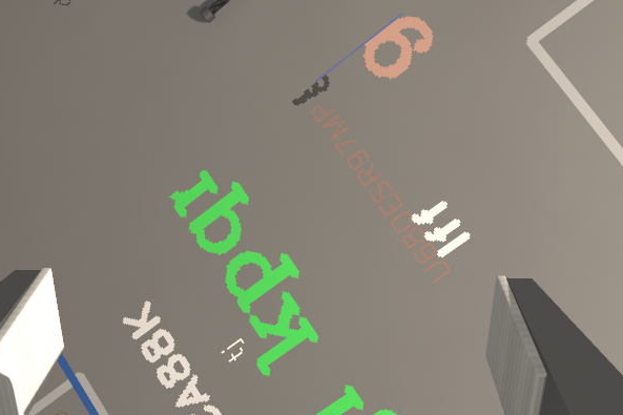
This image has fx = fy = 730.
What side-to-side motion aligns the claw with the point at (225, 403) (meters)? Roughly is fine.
Roughly 0.03 meters left for the point at (225, 403).
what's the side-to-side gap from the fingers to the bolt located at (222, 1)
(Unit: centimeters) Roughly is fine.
Best guess: 3 centimeters left.
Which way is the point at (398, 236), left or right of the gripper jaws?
Going by the photo, right.
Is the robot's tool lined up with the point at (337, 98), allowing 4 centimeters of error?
Yes
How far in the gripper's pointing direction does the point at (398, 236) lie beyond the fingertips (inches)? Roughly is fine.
Still 6 inches.
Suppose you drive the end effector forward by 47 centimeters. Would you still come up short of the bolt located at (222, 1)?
No
